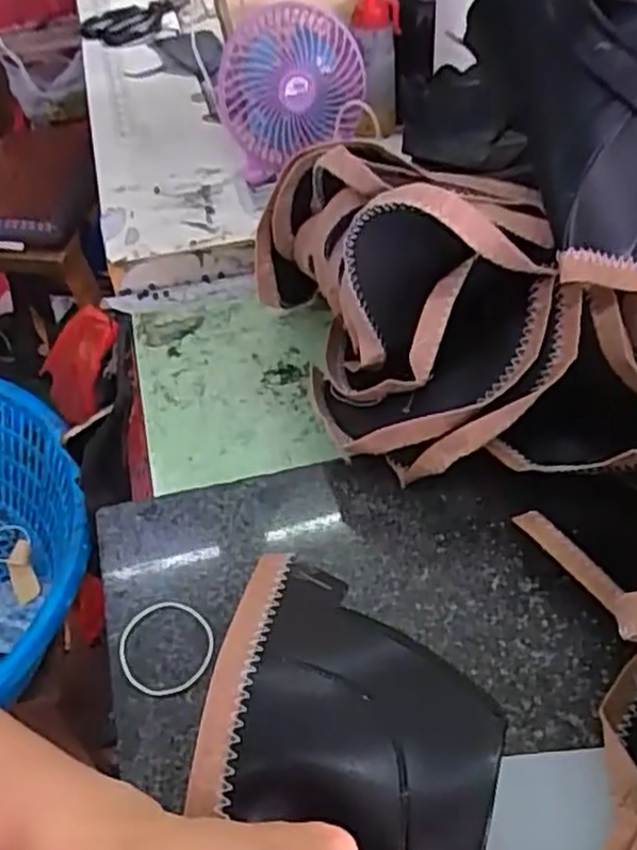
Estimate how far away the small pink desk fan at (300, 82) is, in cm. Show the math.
Endpoints: (270, 4), (270, 180)
Physical size ≈ 16.1 cm
Size in the image = 180 - 4 = 176 px
Focal length ≈ 780 px
Depth = focal length * physical size / size in the image = 780 * 16.1 / 176 = 71.4 cm
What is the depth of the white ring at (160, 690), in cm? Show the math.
Endpoints: (117, 650), (215, 650)
Physical size ≈ 5.4 cm
Size in the image = 215 - 117 = 98 px
Depth = focal length * physical size / size in the image = 780 * 5.4 / 98 = 43.0 cm
